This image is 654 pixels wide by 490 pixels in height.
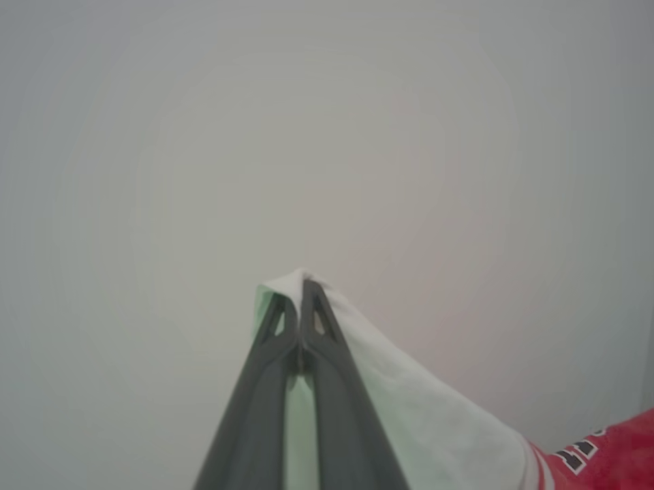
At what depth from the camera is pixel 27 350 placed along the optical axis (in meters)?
0.204

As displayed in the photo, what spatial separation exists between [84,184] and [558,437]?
47.6 cm

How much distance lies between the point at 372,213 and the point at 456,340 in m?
0.138

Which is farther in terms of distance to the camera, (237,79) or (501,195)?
(501,195)

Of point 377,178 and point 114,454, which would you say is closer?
point 114,454

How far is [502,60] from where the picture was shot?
1.273 ft

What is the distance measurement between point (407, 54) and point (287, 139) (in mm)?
165

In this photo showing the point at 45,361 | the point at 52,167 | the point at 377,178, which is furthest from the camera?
the point at 377,178

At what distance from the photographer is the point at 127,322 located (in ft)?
0.738

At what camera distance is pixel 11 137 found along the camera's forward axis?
0.247 m

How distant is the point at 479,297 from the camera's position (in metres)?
0.303

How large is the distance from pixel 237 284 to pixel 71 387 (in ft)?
0.418

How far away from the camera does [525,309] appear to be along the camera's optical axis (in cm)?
31.0

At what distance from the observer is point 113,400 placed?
0.212 metres

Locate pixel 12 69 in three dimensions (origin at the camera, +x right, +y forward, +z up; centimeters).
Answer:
(-25.8, 24.3, 14.5)

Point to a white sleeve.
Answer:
(413, 408)

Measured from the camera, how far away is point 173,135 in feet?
0.924

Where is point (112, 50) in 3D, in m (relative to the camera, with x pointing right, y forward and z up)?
(-0.180, 0.260, 0.164)
